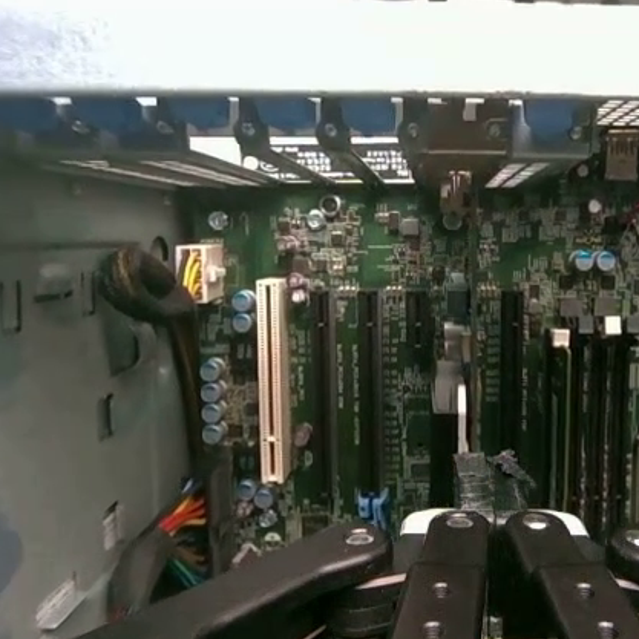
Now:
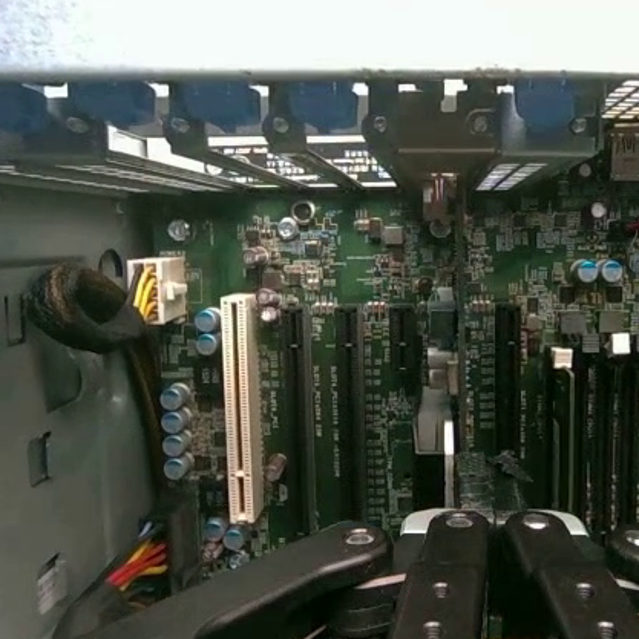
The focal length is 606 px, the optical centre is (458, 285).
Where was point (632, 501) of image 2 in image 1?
[622, 470]
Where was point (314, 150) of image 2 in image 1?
[355, 150]
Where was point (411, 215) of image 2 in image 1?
[426, 209]
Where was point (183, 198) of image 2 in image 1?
[224, 191]
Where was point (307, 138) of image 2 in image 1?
[351, 140]
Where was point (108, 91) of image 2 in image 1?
[195, 101]
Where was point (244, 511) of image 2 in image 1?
[274, 472]
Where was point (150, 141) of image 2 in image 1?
[220, 141]
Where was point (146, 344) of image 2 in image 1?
[189, 321]
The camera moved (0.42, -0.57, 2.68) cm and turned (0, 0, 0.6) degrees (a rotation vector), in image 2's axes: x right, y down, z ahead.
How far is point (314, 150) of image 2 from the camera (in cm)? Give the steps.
Match in image 1: (355, 150)
Lens distortion: small
With the camera's turn undone = (355, 150) rotated by (0, 0, -0.6) degrees = (354, 151)
Parallax in x = 354 - 314 = 40 px
Pixels from centre = 354 - 458 = -104 px
Depth = (focal length * move right - pixels from centre * move ahead) / parallax = (606 * 0.42 - (-104) * 2.68) / 40 = (254.52 - (-278.72)) / 40 = 533.24 / 40 = 13.3 cm
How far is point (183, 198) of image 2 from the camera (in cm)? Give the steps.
Match in image 1: (224, 191)
Lens distortion: small
With the camera's turn undone = (224, 191) rotated by (0, 0, -0.6) degrees = (223, 193)
Parallax in x = 223 - 183 = 40 px
Pixels from centre = 223 - 458 = -235 px
Depth = (focal length * move right - pixels from centre * move ahead) / parallax = (606 * 0.42 - (-235) * 2.68) / 40 = (254.52 - (-629.8)) / 40 = 884.32 / 40 = 22.1 cm
